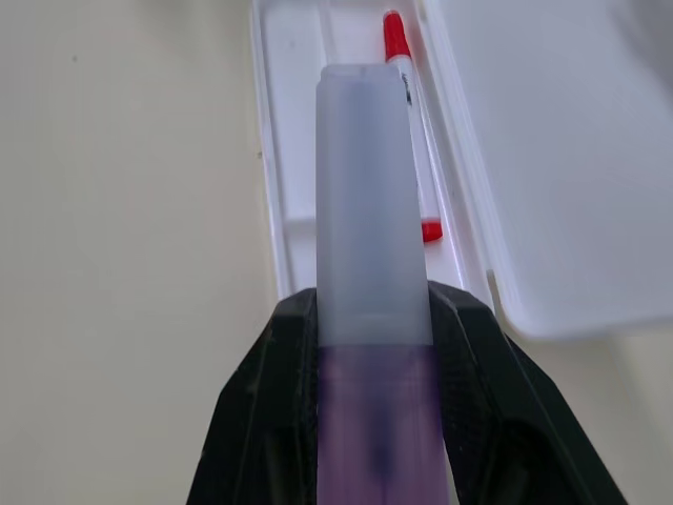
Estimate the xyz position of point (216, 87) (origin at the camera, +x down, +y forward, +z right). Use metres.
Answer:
(-0.080, 0.201, -0.058)

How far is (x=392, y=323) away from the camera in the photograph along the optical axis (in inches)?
3.35

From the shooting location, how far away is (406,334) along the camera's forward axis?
8.4cm

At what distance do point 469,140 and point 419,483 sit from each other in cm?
15.7

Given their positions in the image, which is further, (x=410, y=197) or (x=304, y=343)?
(x=410, y=197)

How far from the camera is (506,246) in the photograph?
0.581 ft

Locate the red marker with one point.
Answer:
(420, 159)

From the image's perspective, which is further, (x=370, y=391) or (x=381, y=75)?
(x=381, y=75)

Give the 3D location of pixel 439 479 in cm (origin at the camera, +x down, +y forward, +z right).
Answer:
(4.5, 8.0, 2.0)

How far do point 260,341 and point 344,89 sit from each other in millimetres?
70

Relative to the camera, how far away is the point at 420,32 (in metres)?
0.217

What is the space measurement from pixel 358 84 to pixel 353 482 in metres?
0.094

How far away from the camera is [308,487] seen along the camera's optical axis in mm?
64

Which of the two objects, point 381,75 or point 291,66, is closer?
point 381,75

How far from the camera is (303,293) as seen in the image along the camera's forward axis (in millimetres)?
94

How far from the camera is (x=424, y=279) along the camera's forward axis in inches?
3.60

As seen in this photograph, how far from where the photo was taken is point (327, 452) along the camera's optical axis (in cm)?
8.0

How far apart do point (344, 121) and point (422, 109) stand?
124mm
